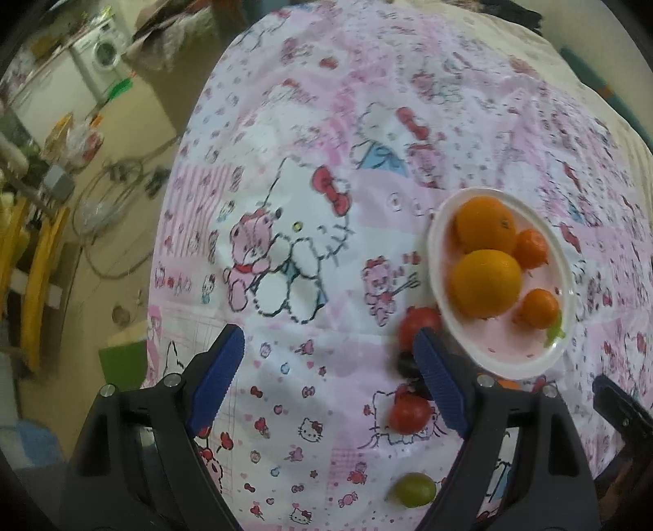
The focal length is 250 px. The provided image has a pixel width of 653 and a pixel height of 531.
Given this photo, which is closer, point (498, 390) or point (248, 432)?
point (498, 390)

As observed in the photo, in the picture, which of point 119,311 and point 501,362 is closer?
point 501,362

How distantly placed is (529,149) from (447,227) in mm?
275

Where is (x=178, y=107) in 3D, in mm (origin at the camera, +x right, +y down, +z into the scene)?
(-465, -481, 570)

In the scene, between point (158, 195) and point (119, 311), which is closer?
point (119, 311)

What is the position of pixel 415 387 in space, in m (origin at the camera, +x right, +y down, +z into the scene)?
(0.068, 0.097, 0.171)

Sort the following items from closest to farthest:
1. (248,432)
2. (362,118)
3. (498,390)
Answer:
(498,390)
(248,432)
(362,118)

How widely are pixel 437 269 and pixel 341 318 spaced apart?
0.086 metres

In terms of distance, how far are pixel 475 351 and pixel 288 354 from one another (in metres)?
0.141

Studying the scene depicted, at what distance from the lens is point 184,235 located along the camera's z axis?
0.226 meters

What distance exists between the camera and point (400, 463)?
0.470ft

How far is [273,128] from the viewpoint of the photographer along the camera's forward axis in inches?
9.02

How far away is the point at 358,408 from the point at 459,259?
0.508 ft

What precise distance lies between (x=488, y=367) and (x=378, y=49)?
484 millimetres

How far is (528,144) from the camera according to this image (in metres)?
0.284

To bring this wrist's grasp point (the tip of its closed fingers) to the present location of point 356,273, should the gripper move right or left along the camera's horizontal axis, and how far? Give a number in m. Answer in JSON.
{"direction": "right", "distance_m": 0.022}

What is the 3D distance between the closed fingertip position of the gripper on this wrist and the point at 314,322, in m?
0.047

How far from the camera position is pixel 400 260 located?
0.203 meters

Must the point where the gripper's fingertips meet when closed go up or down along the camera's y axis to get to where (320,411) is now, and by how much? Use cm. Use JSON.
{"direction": "down", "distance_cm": 6.9}

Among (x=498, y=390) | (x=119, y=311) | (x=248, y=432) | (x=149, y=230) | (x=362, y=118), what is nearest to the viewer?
(x=498, y=390)

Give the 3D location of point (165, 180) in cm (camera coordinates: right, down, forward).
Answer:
(-66.3, -33.3, 82.9)

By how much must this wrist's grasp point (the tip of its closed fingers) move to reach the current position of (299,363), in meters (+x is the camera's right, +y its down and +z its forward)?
(-0.019, 0.036, 0.034)

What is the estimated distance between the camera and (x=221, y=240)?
0.195 metres

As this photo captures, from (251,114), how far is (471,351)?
0.324 m

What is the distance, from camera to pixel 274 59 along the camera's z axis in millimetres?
261

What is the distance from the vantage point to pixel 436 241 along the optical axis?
7.92 inches

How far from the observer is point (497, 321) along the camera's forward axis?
0.634 feet
